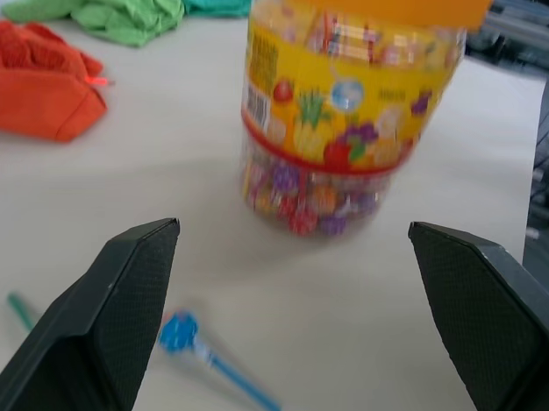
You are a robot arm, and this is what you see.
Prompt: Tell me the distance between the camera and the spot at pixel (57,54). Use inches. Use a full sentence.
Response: From the lens, the spot at pixel (57,54) is about 13.5 inches away.

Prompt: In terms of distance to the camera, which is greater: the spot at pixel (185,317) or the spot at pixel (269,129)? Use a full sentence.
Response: Comparing the spot at pixel (185,317) with the spot at pixel (269,129), the object at greater depth is the spot at pixel (269,129).

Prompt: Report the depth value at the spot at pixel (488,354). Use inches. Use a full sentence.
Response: The distance between the lens and the spot at pixel (488,354) is 2.6 inches.

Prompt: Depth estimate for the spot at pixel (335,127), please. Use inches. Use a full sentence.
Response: The spot at pixel (335,127) sits 8.1 inches from the camera.

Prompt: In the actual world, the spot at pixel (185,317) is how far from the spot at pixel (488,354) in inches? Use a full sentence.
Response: In the real scene, the spot at pixel (185,317) and the spot at pixel (488,354) are separated by 6.5 inches, point to point.

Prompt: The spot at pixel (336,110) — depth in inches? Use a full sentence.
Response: The picture puts the spot at pixel (336,110) at a depth of 7.9 inches.

